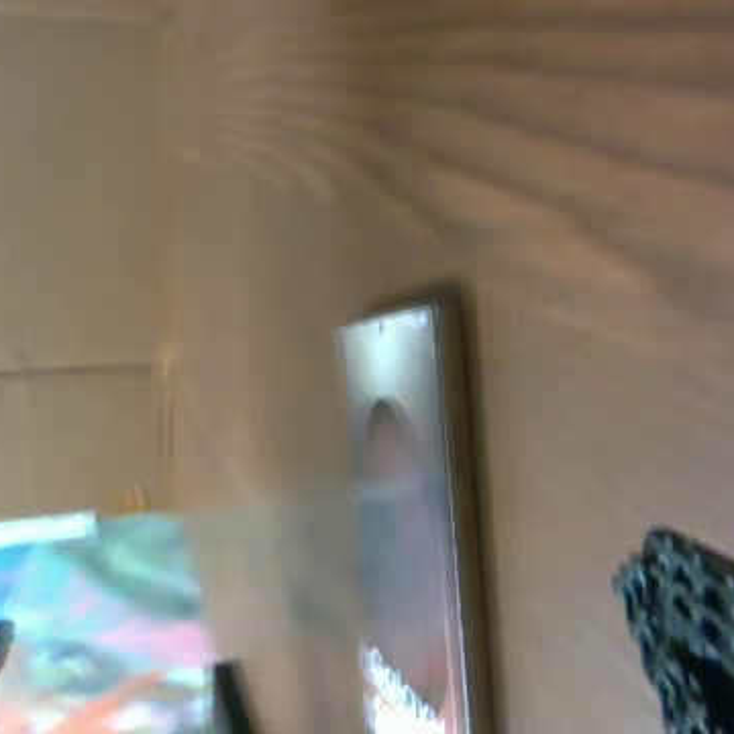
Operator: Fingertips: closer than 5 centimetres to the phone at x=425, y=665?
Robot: no
